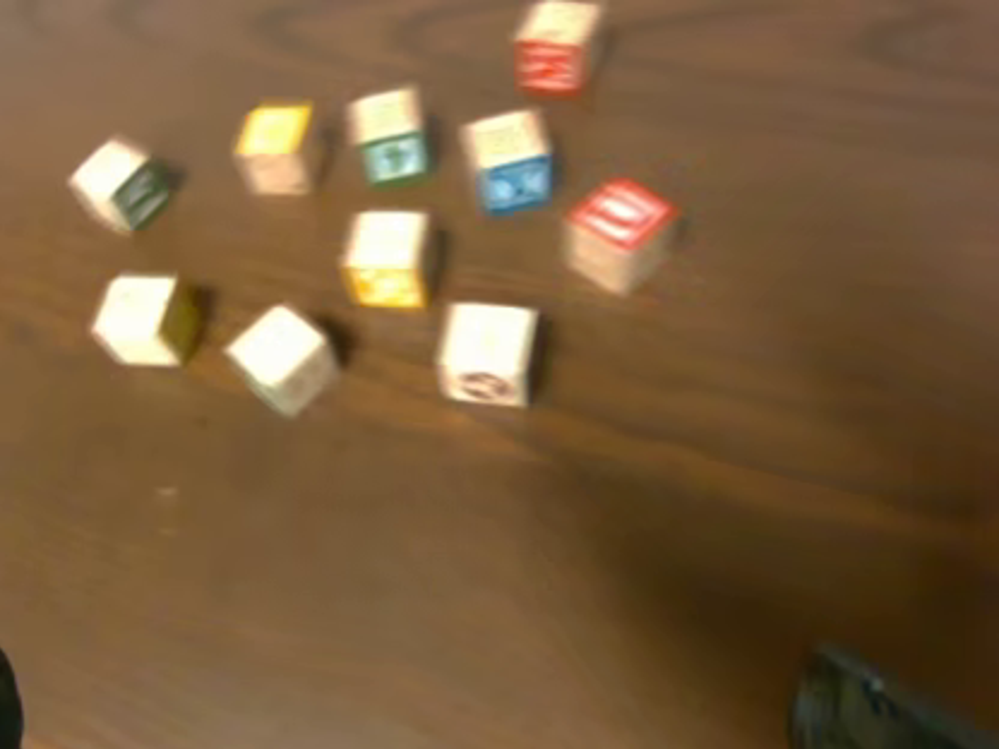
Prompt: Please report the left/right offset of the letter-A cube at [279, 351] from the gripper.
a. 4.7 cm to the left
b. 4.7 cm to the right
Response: a

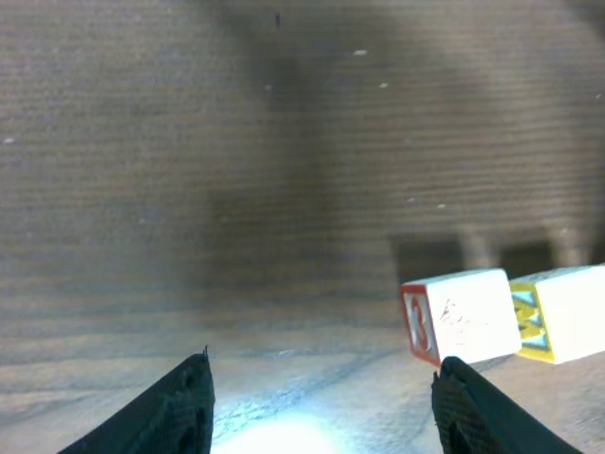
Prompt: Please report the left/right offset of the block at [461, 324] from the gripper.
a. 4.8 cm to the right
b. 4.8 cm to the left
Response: a

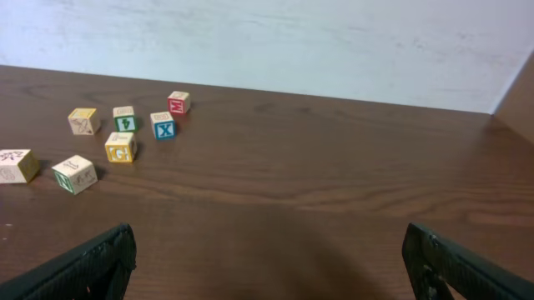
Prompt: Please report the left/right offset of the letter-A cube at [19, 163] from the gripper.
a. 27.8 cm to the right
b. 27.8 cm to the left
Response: b

